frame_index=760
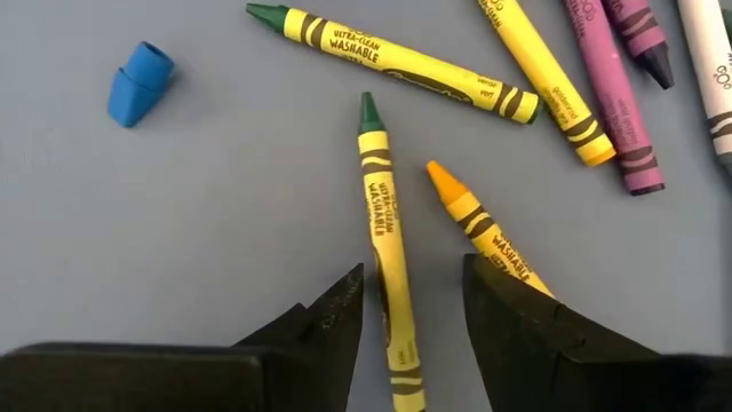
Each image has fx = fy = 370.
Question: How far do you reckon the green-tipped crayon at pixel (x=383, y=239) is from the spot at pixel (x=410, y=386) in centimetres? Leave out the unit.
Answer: 4.2

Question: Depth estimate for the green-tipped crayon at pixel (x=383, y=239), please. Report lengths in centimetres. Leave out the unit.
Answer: 10.2

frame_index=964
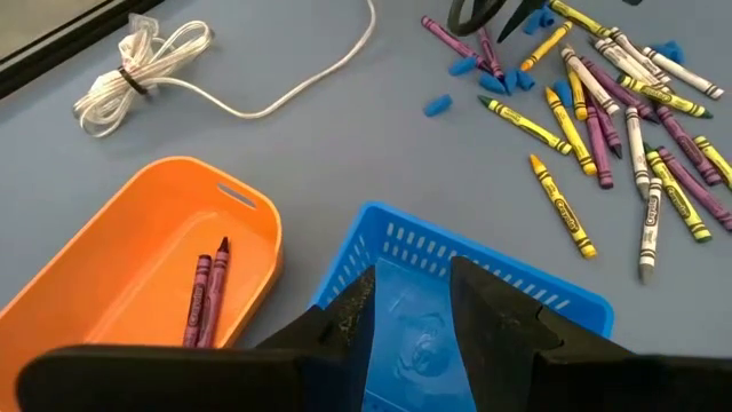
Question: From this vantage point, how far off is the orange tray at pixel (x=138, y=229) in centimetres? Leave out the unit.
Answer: 24.2

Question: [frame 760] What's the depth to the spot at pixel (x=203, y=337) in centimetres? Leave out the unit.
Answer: 10.7

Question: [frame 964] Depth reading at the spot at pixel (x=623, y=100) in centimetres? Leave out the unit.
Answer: 33.3

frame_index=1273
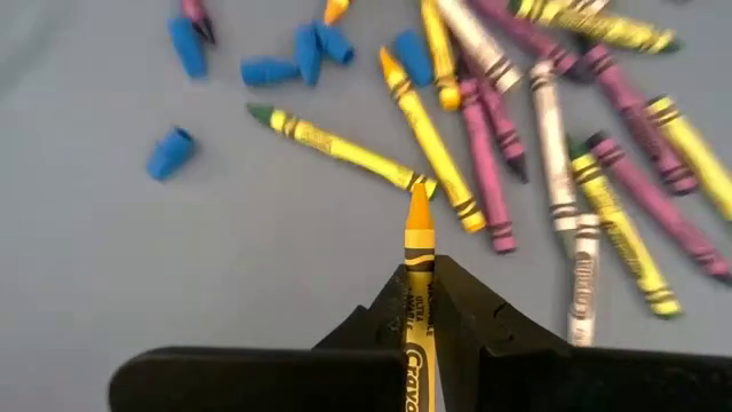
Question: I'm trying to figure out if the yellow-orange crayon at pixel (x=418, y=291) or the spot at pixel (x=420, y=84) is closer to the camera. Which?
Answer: yellow-orange crayon at pixel (x=418, y=291)

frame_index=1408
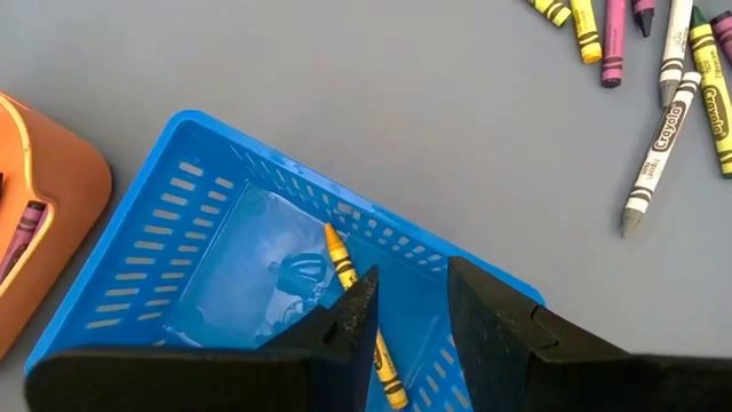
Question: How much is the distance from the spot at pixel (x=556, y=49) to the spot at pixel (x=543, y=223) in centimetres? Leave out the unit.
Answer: 9.3

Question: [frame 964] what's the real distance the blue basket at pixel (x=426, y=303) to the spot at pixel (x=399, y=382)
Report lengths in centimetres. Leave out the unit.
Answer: 5.3

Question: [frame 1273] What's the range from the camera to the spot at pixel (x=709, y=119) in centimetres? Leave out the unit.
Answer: 17.7

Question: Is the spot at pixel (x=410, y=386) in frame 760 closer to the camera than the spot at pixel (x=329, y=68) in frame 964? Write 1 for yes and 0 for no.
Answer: 1

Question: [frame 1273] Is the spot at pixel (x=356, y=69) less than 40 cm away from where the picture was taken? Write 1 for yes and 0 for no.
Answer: 1

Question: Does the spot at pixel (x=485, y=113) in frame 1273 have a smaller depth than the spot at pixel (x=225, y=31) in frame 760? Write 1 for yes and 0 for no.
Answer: 0

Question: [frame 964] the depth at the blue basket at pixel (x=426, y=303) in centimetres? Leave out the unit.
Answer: 25.5

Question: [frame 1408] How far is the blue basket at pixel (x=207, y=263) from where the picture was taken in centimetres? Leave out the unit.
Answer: 18.5

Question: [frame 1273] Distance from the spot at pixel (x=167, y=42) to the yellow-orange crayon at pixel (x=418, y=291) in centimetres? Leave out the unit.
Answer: 16.5

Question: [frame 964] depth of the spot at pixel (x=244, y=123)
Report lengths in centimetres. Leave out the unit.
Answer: 31.9

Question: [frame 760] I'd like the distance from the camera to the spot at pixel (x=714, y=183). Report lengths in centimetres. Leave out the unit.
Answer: 11.1

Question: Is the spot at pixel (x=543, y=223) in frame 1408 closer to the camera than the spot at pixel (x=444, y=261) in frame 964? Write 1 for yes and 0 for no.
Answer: 1

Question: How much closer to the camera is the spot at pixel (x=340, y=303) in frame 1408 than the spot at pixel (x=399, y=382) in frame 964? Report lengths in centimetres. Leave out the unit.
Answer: 15.9

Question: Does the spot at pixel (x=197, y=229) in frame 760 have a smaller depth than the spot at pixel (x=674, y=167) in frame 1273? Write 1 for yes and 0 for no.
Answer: 1

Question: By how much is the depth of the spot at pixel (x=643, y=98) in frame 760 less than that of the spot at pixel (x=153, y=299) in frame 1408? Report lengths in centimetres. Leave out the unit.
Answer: 5.4

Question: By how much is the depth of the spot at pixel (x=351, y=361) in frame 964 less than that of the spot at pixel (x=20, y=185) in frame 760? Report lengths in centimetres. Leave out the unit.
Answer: 5.1

